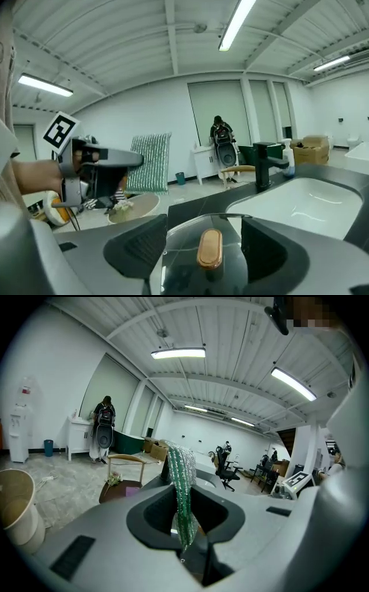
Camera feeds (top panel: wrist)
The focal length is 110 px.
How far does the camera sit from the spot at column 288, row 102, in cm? 287.1 centimetres
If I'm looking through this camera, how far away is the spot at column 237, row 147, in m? 2.641 metres
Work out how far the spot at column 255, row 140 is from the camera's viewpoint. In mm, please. 2832 millimetres
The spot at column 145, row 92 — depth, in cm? 286.0 centimetres
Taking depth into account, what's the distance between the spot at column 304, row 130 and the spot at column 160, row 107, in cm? 492.1 centimetres
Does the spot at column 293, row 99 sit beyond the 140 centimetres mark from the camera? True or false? True
